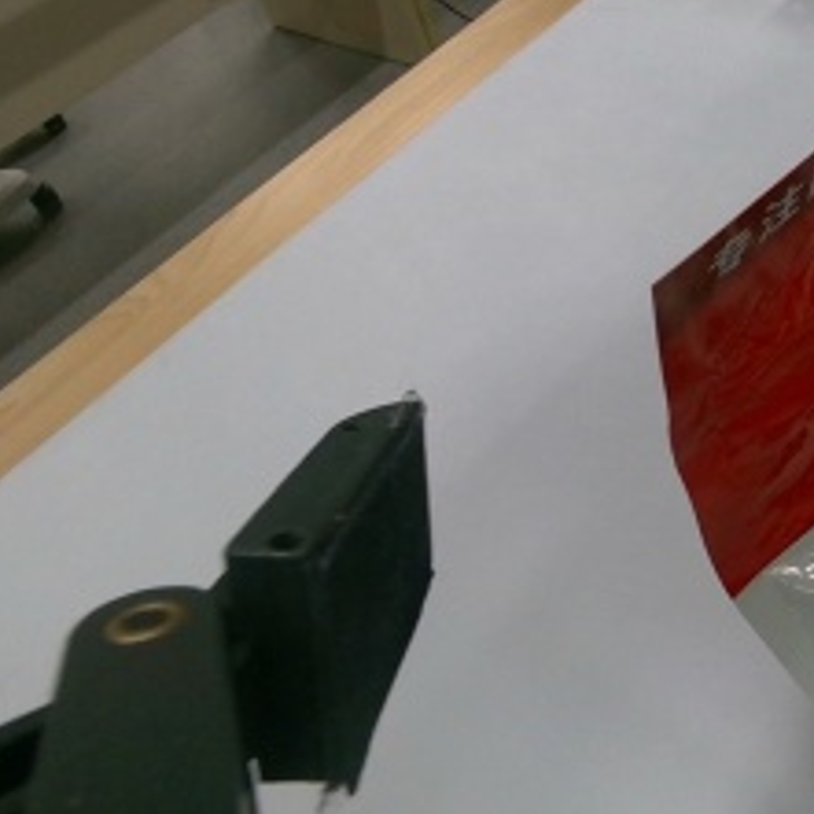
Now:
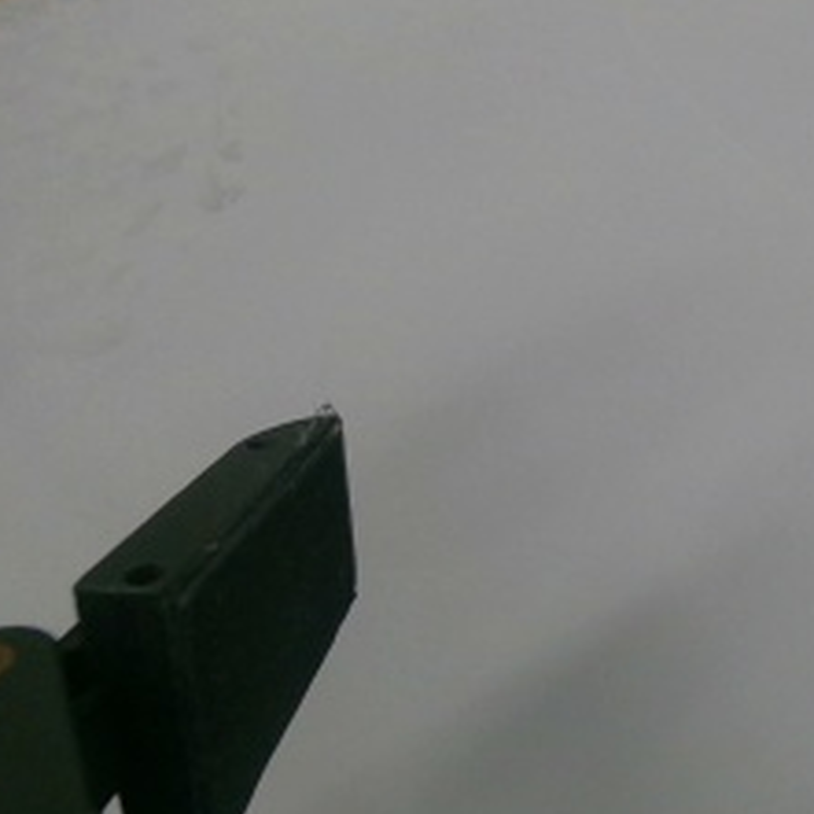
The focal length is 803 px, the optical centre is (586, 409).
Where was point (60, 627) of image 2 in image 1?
on the gripper
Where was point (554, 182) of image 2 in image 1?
[362, 798]
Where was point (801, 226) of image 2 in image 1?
[588, 792]
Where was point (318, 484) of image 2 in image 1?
on the gripper
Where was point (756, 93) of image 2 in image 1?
[516, 617]
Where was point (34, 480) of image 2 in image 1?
out of view
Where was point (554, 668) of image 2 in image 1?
out of view
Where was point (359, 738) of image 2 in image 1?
out of view
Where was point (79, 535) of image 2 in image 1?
out of view
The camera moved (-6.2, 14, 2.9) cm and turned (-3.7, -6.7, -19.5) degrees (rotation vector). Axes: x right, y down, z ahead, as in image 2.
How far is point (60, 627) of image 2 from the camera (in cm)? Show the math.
Same point in image 1: it moves with the camera, so can't triangulate
Estimated depth ≈ 15.6 cm
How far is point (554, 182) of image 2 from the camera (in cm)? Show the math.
Same point in image 1: (362, 798)
Lens distortion: small
Without the rotation = (362, 798) rotated by (3.7, 6.7, 19.5) degrees = (362, 650)
Parallax in y = 650 - 182 = 468 px
Pixels from centre = 650 - 409 = 241 px
Depth = (focal length × move down - pixels from centre × move ahead) / parallax = (803 × 14 - 241 × 2.9) / 468 = (11242 - 698.9) / 468 = 10543.1 / 468 = 22.5 cm
